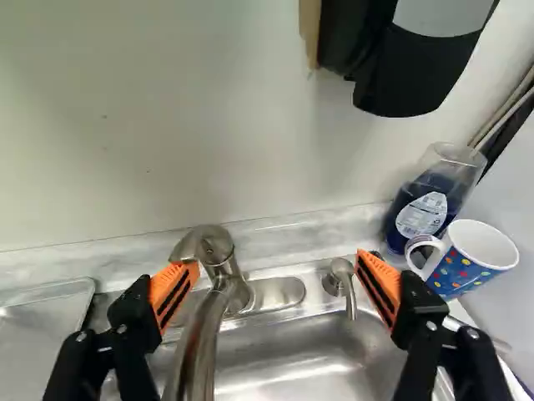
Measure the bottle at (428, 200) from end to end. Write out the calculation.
True size ~ 21.8 cm
Edges: (393, 252), (466, 146)
Size in pixels = sqrt((466 - 393)**2 + (252 - 146)**2) = 129 px
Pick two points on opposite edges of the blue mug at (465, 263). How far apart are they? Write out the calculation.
True size ~ 9.7 cm
Edges: (449, 226), (476, 288)
Size in pixels = sqrt((476 - 449)**2 + (288 - 226)**2) = 68 px
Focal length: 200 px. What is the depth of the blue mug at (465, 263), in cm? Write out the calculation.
Depth = focal length * true size / size in pixels = 200 * 9.7 / 68 = 28.5 cm
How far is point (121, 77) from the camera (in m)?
0.20
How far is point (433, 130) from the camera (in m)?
0.30
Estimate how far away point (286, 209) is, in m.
0.38
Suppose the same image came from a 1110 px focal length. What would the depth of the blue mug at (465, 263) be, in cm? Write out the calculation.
Depth = focal length * true size / size in pixels = 1110 * 9.7 / 68 = 158.3 cm
